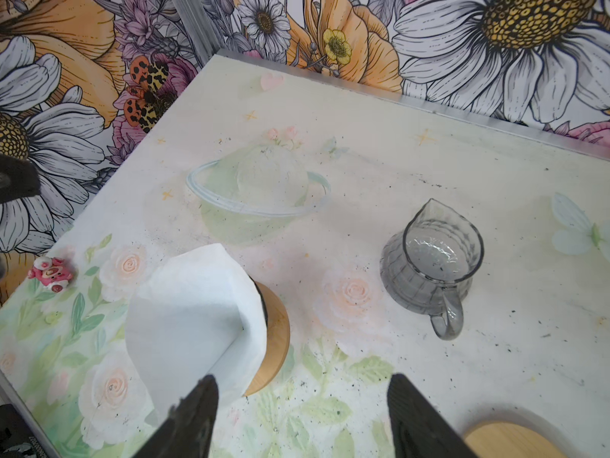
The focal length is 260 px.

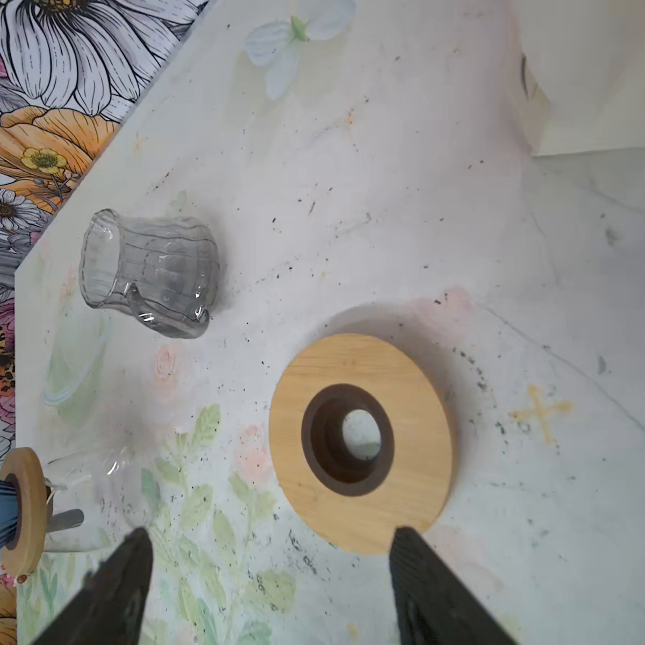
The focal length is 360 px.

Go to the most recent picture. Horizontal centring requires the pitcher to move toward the right.
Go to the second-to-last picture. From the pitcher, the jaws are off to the left as seen in the photo.
